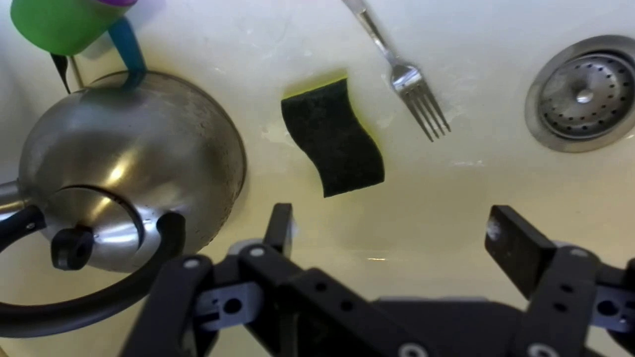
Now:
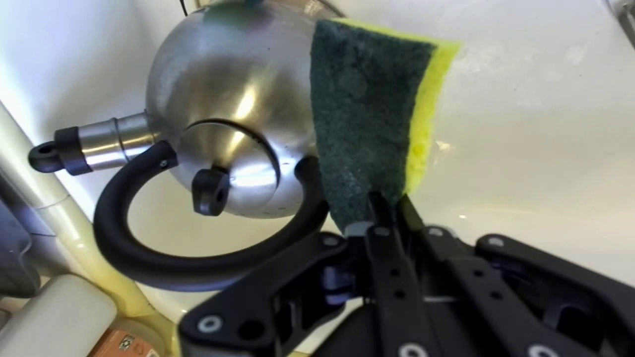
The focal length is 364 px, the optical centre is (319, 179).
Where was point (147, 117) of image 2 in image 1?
[19, 185]
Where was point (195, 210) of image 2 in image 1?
[54, 266]
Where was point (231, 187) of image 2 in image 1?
[95, 244]
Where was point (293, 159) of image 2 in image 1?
[154, 216]
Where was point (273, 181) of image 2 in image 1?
[135, 236]
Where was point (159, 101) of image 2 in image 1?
[30, 170]
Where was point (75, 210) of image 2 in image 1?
out of view
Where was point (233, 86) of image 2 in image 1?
[100, 156]
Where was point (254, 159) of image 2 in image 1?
[116, 218]
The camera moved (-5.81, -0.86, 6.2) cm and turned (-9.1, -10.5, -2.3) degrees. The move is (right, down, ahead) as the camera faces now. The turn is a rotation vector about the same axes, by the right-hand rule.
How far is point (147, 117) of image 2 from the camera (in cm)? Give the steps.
Same point in image 1: (19, 185)
Lens distortion: small
Corrected for the turn = (19, 185) rotated by (9.1, 10.5, 2.3) degrees = (116, 120)
Parallax in x = 116 − 147 = -31 px
Pixels from centre = 116 − 319 = -203 px
Depth = (focal length × move right − pixels from centre × move ahead) ÷ parallax = (364 × (-5.81) − (-203) × 6.2) ÷ (-31) = (-2114.84 − (-1258.6)) ÷ (-31) = -856.24 ÷ (-31) = 27.6 cm
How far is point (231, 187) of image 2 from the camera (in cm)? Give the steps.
Same point in image 1: (95, 244)
Lens distortion: small
Corrected for the turn = (95, 244) rotated by (9.1, 10.5, 2.3) degrees = (180, 175)
Parallax in x = 180 − 231 = -51 px
Pixels from centre = 180 − 319 = -139 px
Depth = (focal length × move right − pixels from centre × move ahead) ÷ parallax = (364 × (-5.81) − (-139) × 6.2) ÷ (-51) = (-2114.84 − (-861.8)) ÷ (-51) = -1253.04 ÷ (-51) = 24.6 cm
